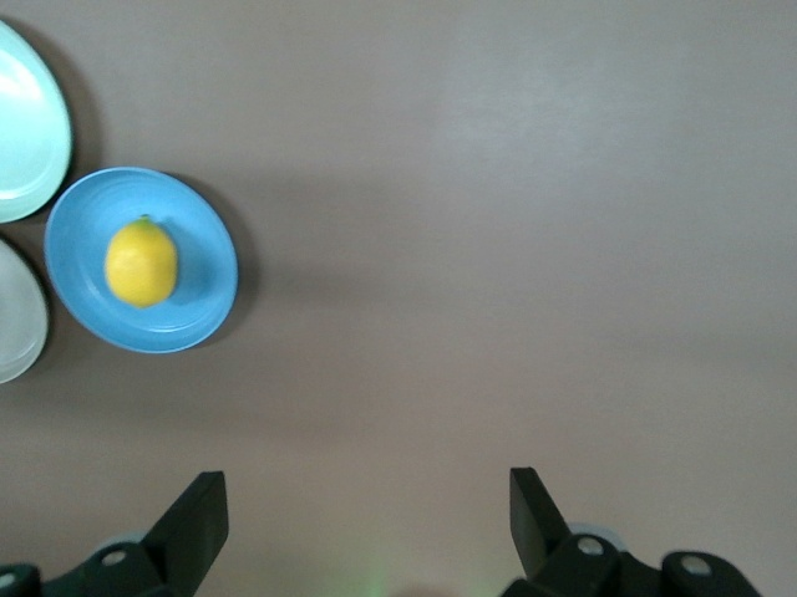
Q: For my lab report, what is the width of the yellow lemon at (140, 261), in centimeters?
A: The yellow lemon at (140, 261): about 6.9 cm.
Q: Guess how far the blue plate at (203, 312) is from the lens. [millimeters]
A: The depth is 522 mm.
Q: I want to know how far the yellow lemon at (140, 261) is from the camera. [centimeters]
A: About 45.6 cm from the camera.
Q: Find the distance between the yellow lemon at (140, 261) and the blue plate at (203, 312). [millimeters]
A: Somewhere around 90 mm.
